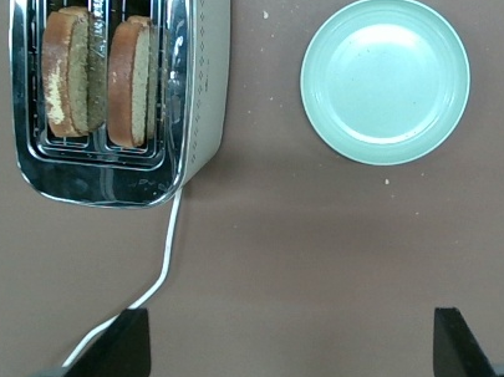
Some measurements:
* **the slice at pixel <127, 83> end-to-end length:** 4 in.
* **nearer to lens (the slice at pixel <127, 83> / the mint-green plate):** The slice.
* **distance between the slice at pixel <127, 83> and the mint-green plate at pixel <385, 75>:** 12 in.
